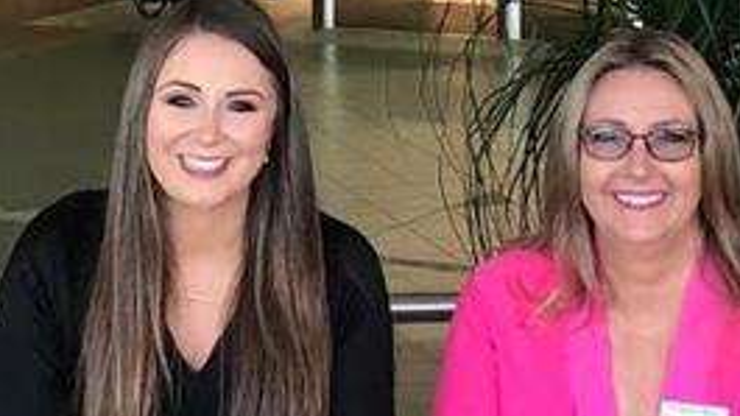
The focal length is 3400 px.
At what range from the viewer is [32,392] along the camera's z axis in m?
4.10

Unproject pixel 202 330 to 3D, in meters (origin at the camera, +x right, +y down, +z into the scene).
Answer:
(-0.20, 0.15, 4.13)

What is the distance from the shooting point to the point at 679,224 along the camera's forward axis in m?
4.19

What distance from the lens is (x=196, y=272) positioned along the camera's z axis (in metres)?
4.16

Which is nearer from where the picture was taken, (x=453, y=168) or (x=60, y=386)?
(x=60, y=386)

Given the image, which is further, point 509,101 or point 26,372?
point 509,101

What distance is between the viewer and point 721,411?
4062 millimetres

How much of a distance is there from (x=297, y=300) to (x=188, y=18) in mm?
365

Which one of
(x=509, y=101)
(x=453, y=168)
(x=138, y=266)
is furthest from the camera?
(x=453, y=168)

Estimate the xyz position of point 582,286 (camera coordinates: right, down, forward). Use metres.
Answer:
(0.26, 0.10, 4.18)

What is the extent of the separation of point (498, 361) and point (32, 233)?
1.94 ft

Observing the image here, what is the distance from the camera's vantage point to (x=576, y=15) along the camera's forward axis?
6895 millimetres

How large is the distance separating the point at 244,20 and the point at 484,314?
1.53 ft

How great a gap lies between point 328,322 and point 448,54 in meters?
10.4

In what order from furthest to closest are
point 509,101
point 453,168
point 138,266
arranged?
point 453,168 > point 509,101 > point 138,266

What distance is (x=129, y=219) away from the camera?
13.4 ft

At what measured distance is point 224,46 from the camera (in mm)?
4088

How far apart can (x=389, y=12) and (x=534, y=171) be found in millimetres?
9720

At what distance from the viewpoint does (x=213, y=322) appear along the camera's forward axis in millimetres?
4130

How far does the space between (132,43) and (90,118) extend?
1877mm

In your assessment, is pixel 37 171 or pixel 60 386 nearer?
pixel 60 386

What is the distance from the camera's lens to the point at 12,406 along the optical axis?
4.09 m

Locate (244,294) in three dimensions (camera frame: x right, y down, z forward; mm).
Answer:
(-152, 105, 4111)
